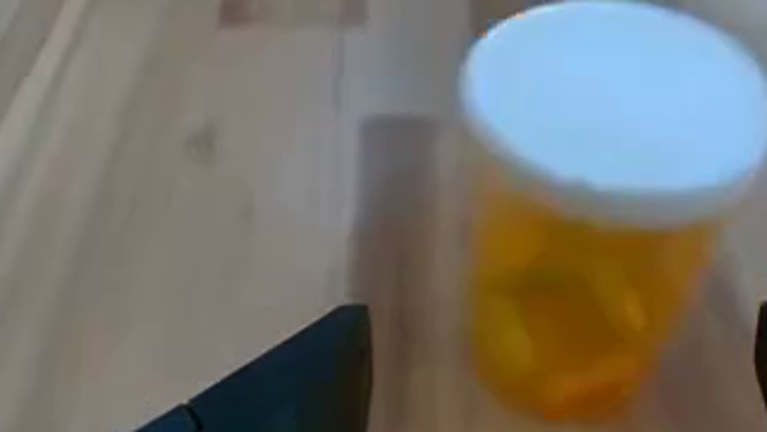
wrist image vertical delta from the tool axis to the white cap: Up by 3cm
